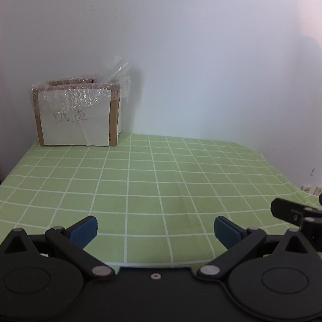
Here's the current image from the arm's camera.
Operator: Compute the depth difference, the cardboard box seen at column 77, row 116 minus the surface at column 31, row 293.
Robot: ~0.357 m.
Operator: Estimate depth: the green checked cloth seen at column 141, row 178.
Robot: ~0.353 m.
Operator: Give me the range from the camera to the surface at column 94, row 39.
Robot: ~0.400 m.
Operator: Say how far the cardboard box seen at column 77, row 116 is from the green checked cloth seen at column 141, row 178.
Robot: ~0.213 m.
